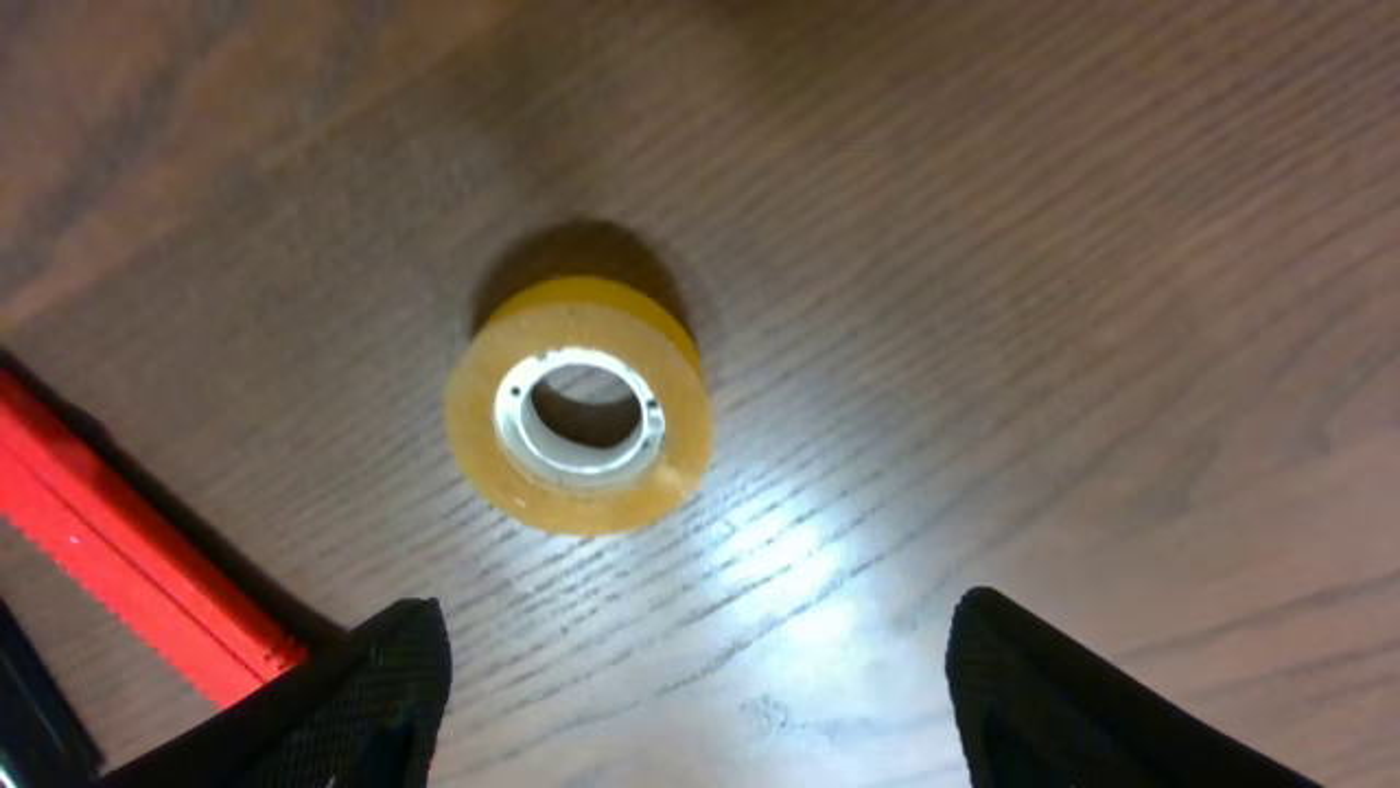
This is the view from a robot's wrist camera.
1. The red plastic box cutter at (71, 502) — depth in cm? Reply in plain English.
It's 16.0 cm away.
2. What's the distance from my viewpoint to the yellow tape roll at (585, 491) in cm? Reply in plain English.
15.7 cm or so.
3. From this photo, how wide is the yellow tape roll at (585, 491) in cm? Reply in plain English.
Around 5.4 cm, I'd say.
